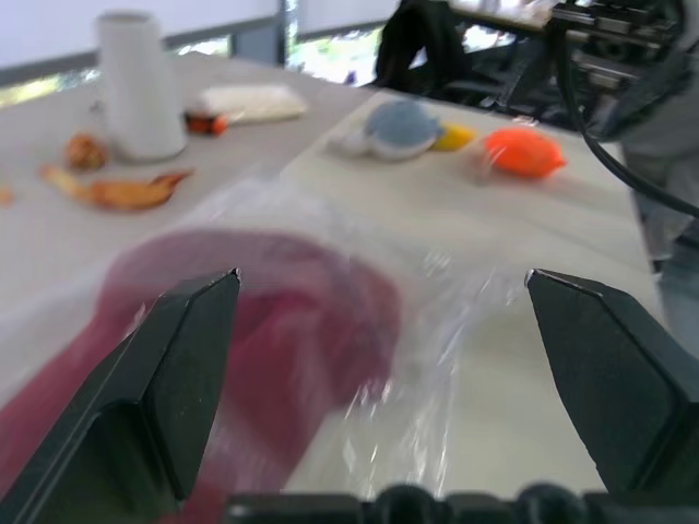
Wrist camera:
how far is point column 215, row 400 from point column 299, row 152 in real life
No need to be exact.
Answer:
about 17 inches
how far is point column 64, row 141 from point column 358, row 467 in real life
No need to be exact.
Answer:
about 17 inches
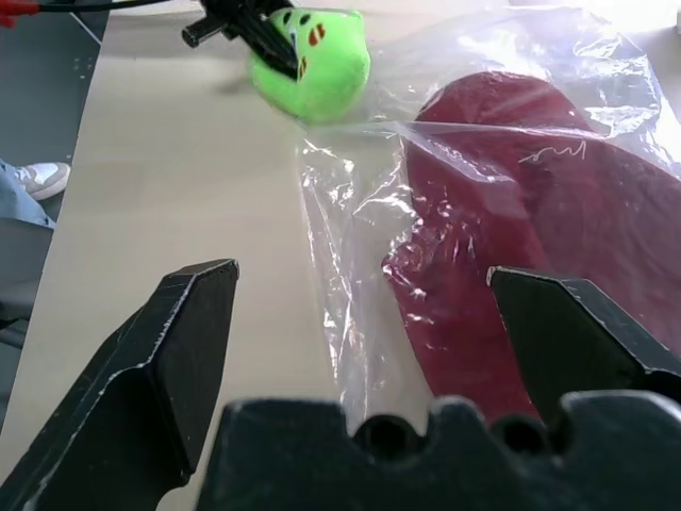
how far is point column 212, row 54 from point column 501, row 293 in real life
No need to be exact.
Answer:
about 12 inches
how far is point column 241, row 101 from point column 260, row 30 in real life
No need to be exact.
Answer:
about 2 inches
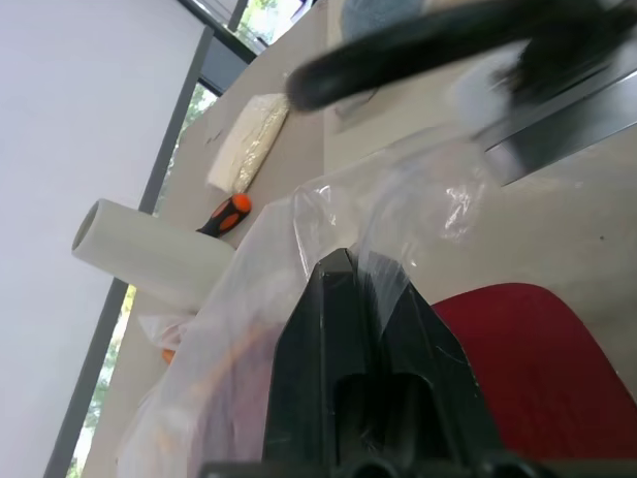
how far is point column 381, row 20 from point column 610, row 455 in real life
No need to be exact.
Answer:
about 11 inches
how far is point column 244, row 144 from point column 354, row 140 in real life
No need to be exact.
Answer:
about 6 inches
